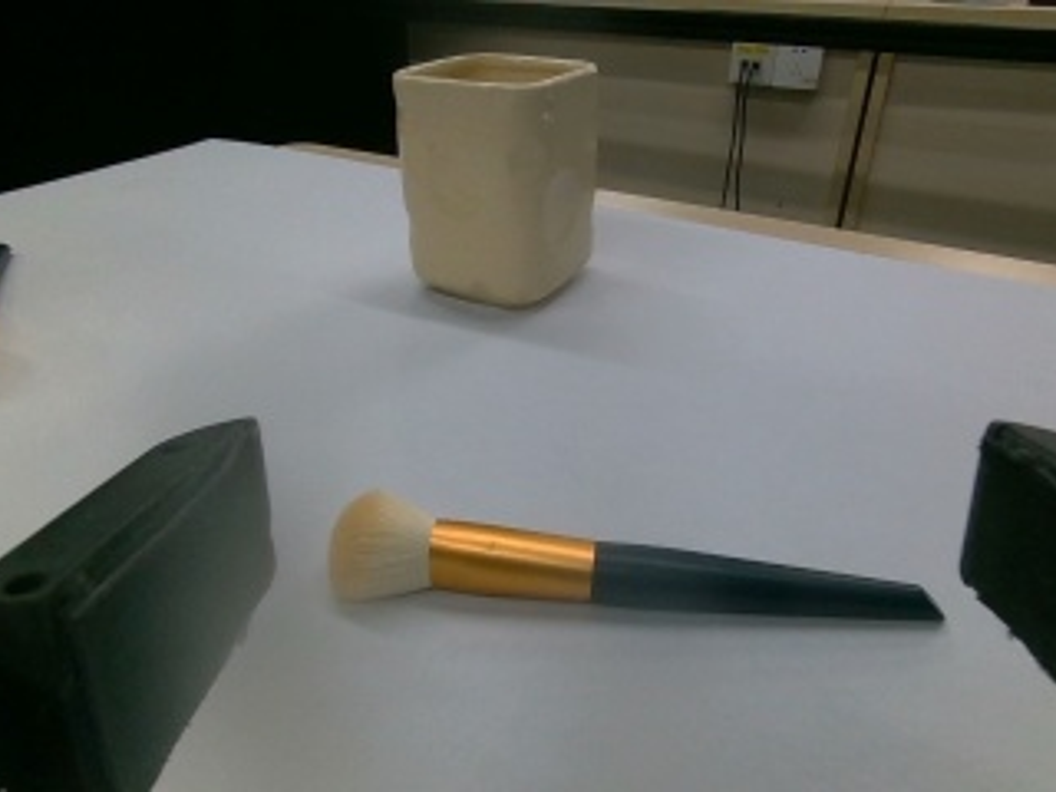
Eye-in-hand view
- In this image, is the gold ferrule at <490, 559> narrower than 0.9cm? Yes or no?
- No.
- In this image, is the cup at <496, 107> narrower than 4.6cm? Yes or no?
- No.
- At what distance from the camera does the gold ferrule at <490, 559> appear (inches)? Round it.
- ~8in.
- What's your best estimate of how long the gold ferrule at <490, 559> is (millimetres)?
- ~46mm.
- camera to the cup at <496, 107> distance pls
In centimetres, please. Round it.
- ~31cm.
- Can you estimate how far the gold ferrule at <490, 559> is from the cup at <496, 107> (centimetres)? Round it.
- ~20cm.
